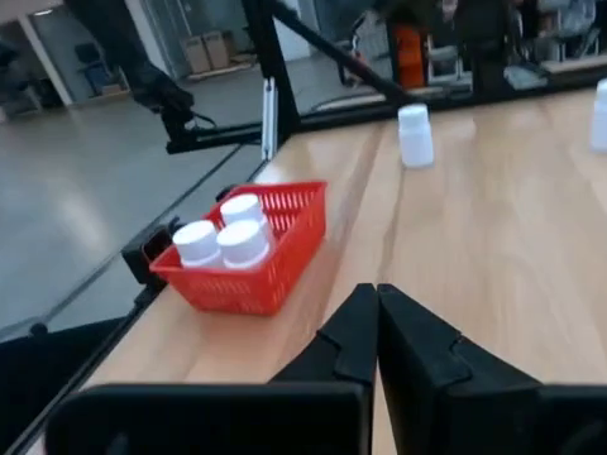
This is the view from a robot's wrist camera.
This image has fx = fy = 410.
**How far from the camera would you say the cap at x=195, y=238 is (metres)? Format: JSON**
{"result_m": 0.341}

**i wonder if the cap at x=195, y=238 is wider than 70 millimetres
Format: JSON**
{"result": false}

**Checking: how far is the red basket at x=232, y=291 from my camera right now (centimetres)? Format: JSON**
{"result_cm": 33.7}

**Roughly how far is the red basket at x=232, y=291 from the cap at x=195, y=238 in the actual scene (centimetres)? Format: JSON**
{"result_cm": 5.4}

